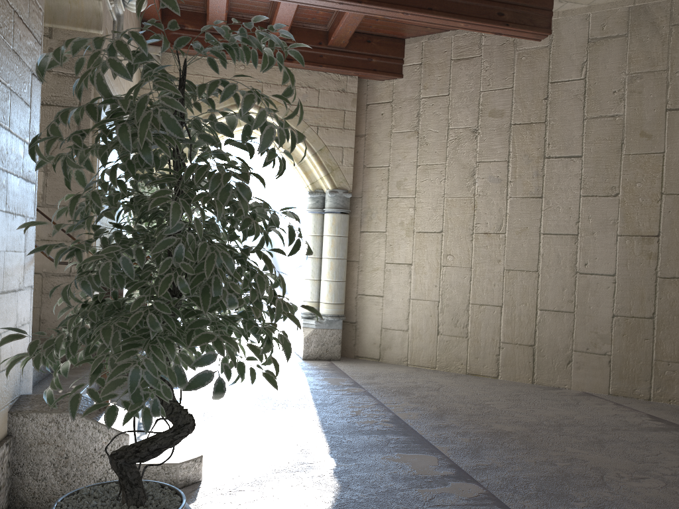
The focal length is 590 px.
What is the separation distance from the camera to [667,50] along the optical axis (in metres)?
4.78

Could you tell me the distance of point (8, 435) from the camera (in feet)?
6.91

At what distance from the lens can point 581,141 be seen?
511cm

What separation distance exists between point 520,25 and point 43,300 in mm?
4041

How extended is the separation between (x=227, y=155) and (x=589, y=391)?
4.35 meters

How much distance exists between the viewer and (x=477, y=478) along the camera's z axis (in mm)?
2778

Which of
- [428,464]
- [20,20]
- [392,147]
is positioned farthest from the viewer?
[392,147]

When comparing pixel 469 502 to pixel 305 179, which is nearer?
pixel 469 502

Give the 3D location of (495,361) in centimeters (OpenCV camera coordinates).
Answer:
(146, 75, 549)

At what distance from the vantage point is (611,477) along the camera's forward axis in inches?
114

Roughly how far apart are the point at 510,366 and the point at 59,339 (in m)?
4.62

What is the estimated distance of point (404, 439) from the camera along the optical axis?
3.37m

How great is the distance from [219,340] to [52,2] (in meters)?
3.11

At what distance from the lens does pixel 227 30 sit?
63.1 inches

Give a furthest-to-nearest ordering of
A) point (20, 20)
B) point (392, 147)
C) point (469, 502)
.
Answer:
point (392, 147)
point (469, 502)
point (20, 20)

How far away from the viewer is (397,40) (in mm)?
5985

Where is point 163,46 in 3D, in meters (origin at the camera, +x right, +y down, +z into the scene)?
(-0.41, -0.55, 1.37)

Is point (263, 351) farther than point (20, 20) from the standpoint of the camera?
No

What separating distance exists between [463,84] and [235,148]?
127 inches

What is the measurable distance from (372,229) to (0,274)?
14.8 feet

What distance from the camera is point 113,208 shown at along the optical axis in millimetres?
1479

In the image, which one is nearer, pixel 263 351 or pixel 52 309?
pixel 263 351

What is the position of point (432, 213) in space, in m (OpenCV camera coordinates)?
(0.93, -0.68, 5.84)
